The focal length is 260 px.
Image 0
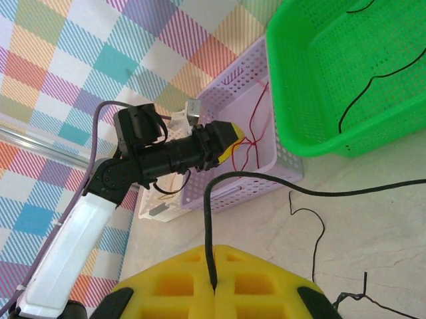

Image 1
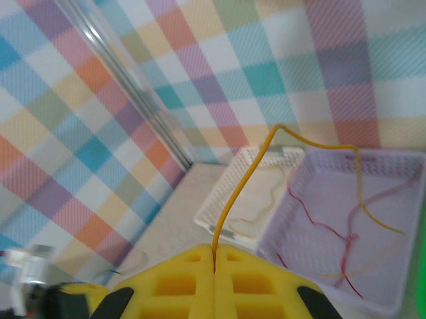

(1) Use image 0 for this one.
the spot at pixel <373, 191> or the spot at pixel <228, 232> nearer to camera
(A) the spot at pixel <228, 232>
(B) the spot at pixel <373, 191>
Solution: B
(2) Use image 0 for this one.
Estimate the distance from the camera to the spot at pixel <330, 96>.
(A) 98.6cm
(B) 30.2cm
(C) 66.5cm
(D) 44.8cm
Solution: D
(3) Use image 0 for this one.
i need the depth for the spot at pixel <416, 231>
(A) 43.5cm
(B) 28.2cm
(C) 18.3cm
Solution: B
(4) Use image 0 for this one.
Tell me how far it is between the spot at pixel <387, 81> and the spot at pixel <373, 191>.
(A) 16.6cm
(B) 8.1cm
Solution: A
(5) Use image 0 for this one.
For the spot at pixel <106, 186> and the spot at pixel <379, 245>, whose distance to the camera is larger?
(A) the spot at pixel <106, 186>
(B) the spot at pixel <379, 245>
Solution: A
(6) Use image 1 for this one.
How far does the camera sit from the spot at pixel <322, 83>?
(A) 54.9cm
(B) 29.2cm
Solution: A
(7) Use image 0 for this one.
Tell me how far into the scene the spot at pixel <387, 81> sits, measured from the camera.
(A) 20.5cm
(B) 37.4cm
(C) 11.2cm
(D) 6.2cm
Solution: B
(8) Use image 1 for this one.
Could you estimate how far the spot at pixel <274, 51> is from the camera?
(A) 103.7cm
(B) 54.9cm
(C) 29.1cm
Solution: B
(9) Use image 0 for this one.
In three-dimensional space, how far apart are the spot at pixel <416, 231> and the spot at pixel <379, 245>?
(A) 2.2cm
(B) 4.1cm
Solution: B
